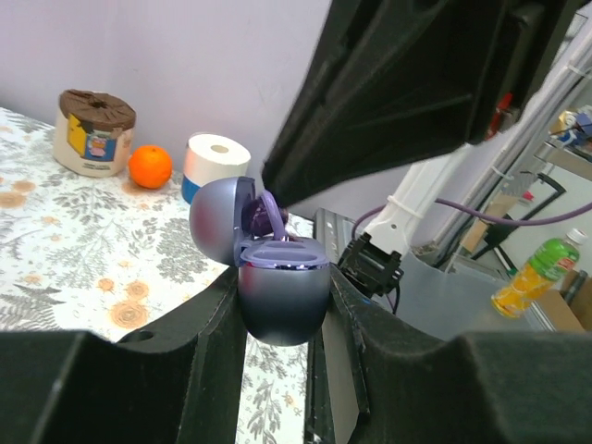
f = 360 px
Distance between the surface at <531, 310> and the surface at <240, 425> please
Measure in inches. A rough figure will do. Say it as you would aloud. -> Twenty-nine inches.
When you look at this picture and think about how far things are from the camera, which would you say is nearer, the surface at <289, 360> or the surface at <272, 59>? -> The surface at <289, 360>.
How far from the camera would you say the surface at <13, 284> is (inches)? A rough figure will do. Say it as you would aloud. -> Sixteen inches.
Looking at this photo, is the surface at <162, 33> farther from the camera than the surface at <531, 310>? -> No.
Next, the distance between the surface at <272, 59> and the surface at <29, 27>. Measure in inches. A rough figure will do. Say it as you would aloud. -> Eighteen inches.
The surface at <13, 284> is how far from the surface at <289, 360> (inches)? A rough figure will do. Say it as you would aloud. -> Fourteen inches.
